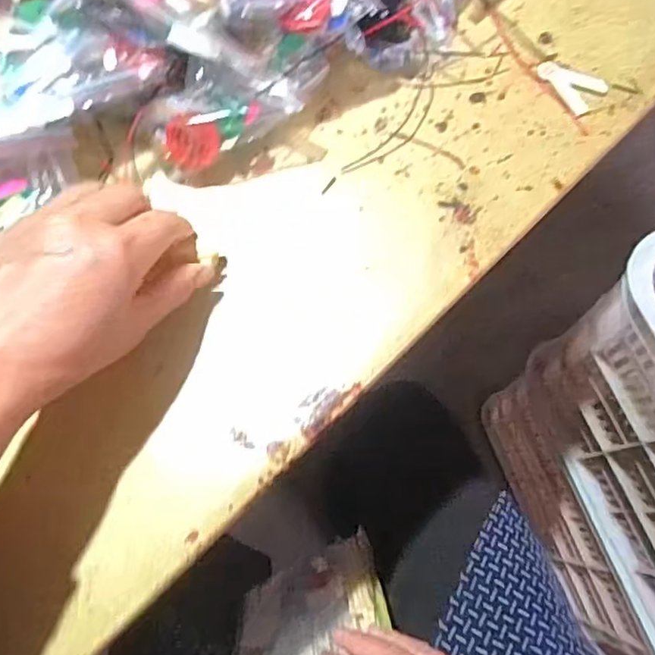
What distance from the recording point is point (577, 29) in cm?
40.2

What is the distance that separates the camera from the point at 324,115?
15.56 inches

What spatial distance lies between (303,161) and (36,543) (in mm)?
266

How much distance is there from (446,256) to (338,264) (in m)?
0.065

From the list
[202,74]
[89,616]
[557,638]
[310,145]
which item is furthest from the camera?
[557,638]

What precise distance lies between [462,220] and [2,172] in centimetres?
28.9

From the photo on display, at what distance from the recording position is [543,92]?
0.388 m

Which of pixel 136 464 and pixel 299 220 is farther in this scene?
pixel 299 220

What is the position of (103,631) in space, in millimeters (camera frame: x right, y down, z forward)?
(-112, 152, 311)

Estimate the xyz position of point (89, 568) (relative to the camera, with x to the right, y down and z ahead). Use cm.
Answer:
(-12.2, 12.4, 32.1)

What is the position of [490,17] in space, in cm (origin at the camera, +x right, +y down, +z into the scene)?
(11.4, -21.7, 41.0)

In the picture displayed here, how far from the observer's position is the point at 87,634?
12.26 inches

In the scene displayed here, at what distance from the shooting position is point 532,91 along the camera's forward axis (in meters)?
0.389

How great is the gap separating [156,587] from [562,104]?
37.3cm

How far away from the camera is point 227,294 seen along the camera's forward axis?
36.7 centimetres

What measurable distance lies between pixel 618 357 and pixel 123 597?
0.439 metres

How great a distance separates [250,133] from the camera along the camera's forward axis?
368 mm

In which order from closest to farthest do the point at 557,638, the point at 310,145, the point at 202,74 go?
the point at 202,74 < the point at 310,145 < the point at 557,638

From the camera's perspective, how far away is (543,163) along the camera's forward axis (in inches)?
14.71

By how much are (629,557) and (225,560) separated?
44.9 cm

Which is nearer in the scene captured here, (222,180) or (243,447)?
(243,447)

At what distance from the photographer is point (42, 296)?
0.274 metres

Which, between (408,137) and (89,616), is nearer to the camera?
(89,616)
